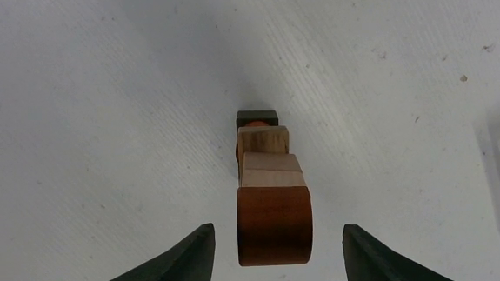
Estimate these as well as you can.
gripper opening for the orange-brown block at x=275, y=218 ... 1.2 inches
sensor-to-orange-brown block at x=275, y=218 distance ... 5.5 inches
